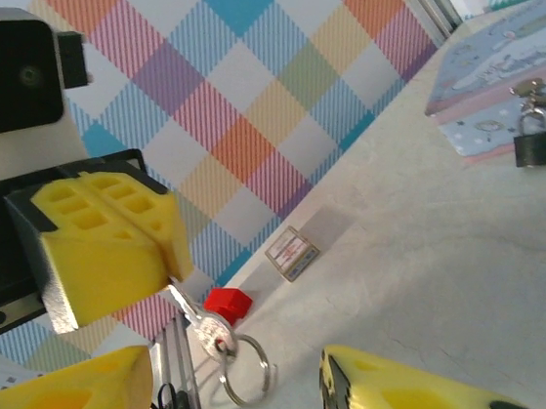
To slide the tin near (478, 83) to the nearest side edge of the photo, which way should it move, right or left?
Right

Which side edge, left or right, would the padlock leave the frame through if it took the shortest horizontal path out?
Right

